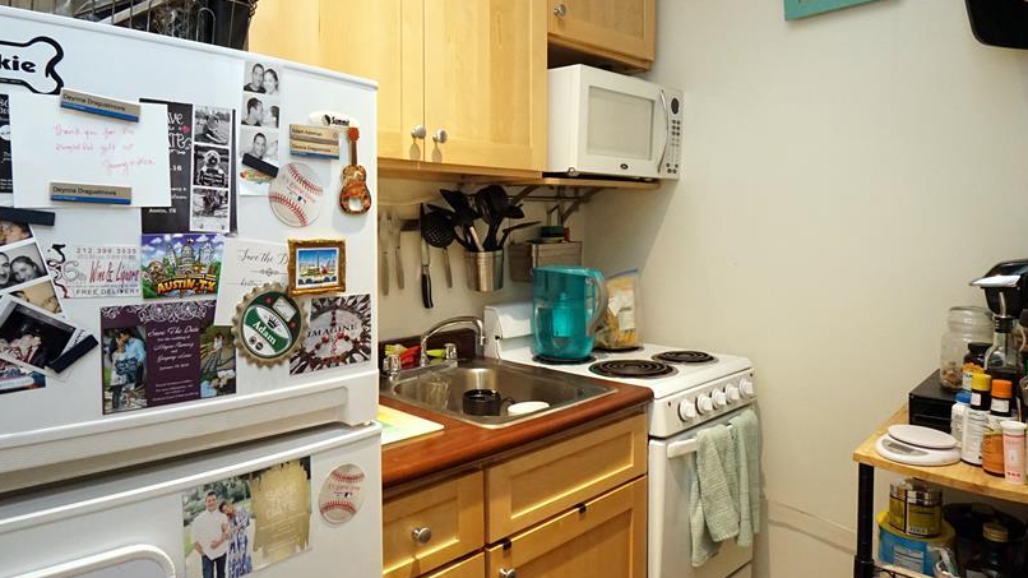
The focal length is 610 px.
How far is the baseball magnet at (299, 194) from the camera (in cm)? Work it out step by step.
Edge pixels: (295, 161), (295, 228)
Physical size ≈ 8.7 cm
Size in the image = 228 − 161 = 67 px
Distance from the camera = focal length × physical size ÷ size in the image = 610 × 8.7 ÷ 67 = 79.2 cm
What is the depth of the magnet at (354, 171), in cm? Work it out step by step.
Edge pixels: (355, 126), (355, 216)
Physical size ≈ 12.0 cm
Size in the image = 216 − 126 = 90 px
Distance from the camera = focal length × physical size ÷ size in the image = 610 × 12.0 ÷ 90 = 81.3 cm
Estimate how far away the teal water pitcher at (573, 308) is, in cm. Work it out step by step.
Edge pixels: (569, 266), (569, 364)
Physical size ≈ 28.5 cm
Size in the image = 364 − 266 = 98 px
Distance from the camera = focal length × physical size ÷ size in the image = 610 × 28.5 ÷ 98 = 177.4 cm
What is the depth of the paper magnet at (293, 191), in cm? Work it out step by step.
Edge pixels: (296, 161), (296, 228)
Physical size ≈ 8.7 cm
Size in the image = 228 − 161 = 67 px
Distance from the camera = focal length × physical size ÷ size in the image = 610 × 8.7 ÷ 67 = 79.2 cm
